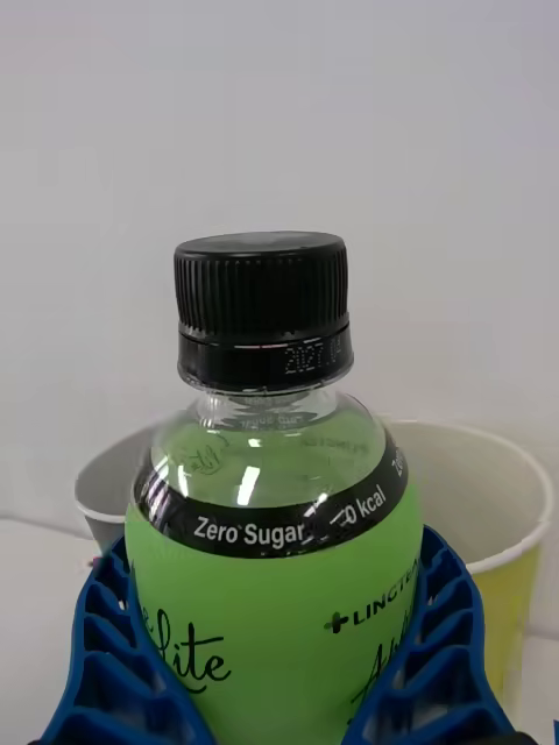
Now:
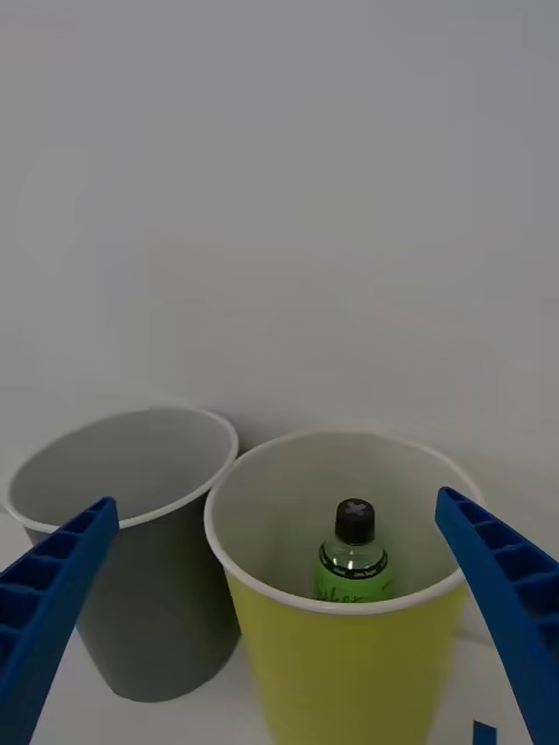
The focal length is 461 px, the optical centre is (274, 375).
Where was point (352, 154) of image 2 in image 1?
[387, 155]
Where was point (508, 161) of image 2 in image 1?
[541, 145]
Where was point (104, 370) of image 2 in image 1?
[157, 383]
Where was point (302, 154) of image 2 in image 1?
[339, 160]
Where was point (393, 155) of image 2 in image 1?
[427, 152]
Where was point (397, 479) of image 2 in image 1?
[454, 468]
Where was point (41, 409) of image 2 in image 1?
[98, 426]
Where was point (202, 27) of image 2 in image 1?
[241, 56]
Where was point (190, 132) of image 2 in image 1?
[233, 151]
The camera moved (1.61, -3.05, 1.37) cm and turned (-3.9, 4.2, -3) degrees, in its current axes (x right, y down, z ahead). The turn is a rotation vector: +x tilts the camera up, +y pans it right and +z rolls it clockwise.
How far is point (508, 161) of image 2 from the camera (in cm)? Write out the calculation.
In image 1: (541, 145)
Lens distortion: small
Corrected for the turn = (541, 145) rotated by (3.9, -4.2, 3) degrees = (518, 128)
Disparity in y = 128 - 161 = -33 px
Pixels from centre = 128 - 375 = -247 px
Depth = (focal length * move down - pixels from centre * move ahead) / disparity = (461 * (-3.05) - (-247) * 1.37) / (-33) = (-1406.05 - (-338.39)) / (-33) = -1067.66 / (-33) = 32.4 cm
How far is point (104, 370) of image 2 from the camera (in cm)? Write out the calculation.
In image 1: (157, 383)
Lens distortion: small
Corrected for the turn = (157, 383) rotated by (3.9, -4.2, 3) degrees = (121, 344)
Disparity in y = 344 - 370 = -26 px
Pixels from centre = 344 - 375 = -31 px
Depth = (focal length * move down - pixels from centre * move ahead) / disparity = (461 * (-3.05) - (-31) * 1.37) / (-26) = (-1406.05 - (-42.47)) / (-26) = -1363.58 / (-26) = 52.4 cm
